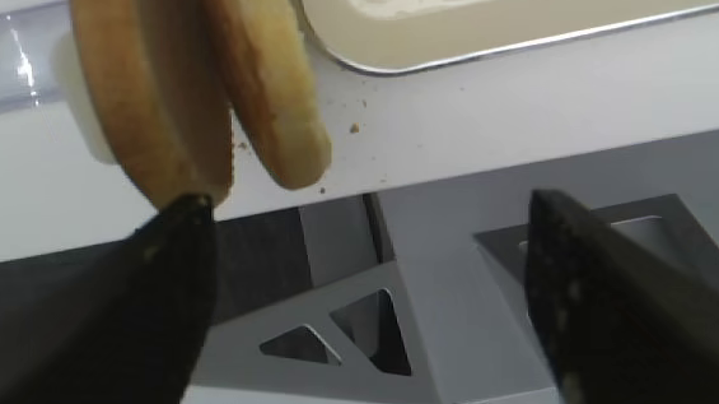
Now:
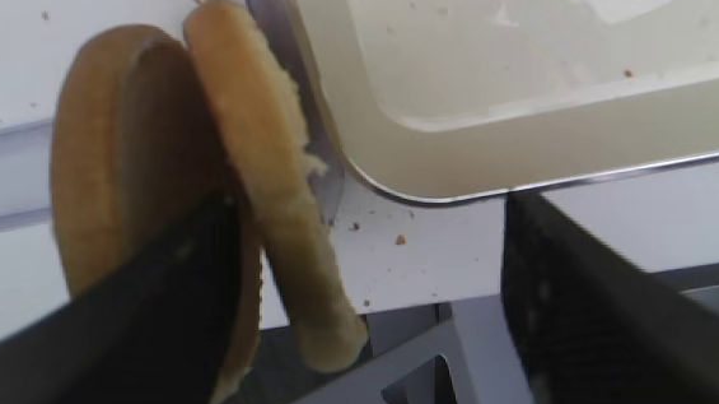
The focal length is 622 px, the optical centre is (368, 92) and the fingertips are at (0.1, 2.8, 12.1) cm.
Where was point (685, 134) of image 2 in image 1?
[595, 12]
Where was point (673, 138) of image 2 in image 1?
[586, 15]
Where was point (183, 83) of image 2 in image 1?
out of view
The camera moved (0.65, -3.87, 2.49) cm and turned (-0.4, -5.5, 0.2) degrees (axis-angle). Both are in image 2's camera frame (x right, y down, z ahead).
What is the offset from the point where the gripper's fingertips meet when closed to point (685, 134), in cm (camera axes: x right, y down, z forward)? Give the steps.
In image 1: (595, 12)
Lens distortion: small
With the camera's turn undone = (595, 12) rotated by (0.4, 5.5, -0.2) degrees = (665, 3)
Disparity in y = 3 - 134 = -131 px
Pixels from centre = 3 - 92 = -89 px
Depth = (focal length * move down - pixels from centre * move ahead) / disparity = (622 * (-3.87) - (-89) * 2.49) / (-131) = (-2407.14 - (-221.61)) / (-131) = -2185.53 / (-131) = 16.7 cm
Right of the camera = (x - centre x) * depth / focal length = (685 - 368) * 16.7 / 622 = 8.5 cm
Down from the camera = (y - centre y) * depth / focal length = (134 - 92) * 16.7 / 622 = 1.1 cm
Offset = (right, down, depth) - fingertips = (8.5, 1.1, 16.7) - (0.1, 2.8, 12.1) = (8.4, -1.7, 4.6) cm
Between the fingers? no
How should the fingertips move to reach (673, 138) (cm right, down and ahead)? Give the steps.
In image 1: (586, 15)
Lens distortion: small
With the camera's turn undone = (586, 15) rotated by (0.4, 5.5, -0.2) degrees = (656, 7)
Disparity in y = 7 - 138 = -131 px
Pixels from centre = 7 - 92 = -85 px
Depth = (focal length * move down - pixels from centre * move ahead) / disparity = (622 * (-3.87) - (-85) * 2.49) / (-131) = (-2407.14 - (-211.65)) / (-131) = -2195.49 / (-131) = 16.8 cm
Right of the camera = (x - centre x) * depth / focal length = (673 - 368) * 16.8 / 622 = 8.2 cm
Down from the camera = (y - centre y) * depth / focal length = (138 - 92) * 16.8 / 622 = 1.2 cm
Offset = (right, down, depth) - fingertips = (8.2, 1.2, 16.8) - (0.1, 2.8, 12.1) = (8.1, -1.6, 4.7) cm
Between the fingers? no
